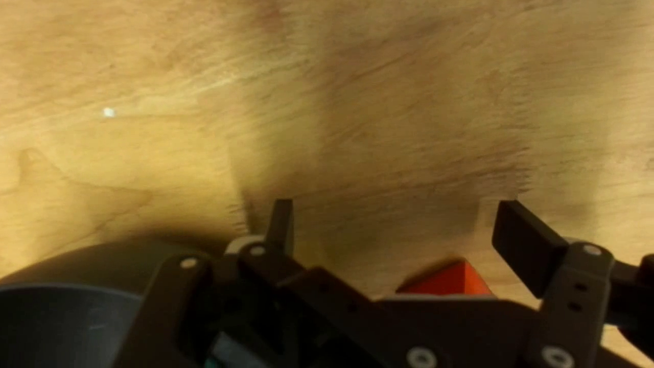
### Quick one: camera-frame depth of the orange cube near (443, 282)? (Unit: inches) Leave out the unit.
6.9

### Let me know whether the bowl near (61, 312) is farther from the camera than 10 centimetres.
yep

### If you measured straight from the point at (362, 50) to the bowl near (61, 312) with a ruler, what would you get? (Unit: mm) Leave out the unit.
213

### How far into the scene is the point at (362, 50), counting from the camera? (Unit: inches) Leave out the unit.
6.1

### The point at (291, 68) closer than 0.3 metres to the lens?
yep

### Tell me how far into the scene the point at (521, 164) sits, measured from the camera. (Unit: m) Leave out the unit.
0.168

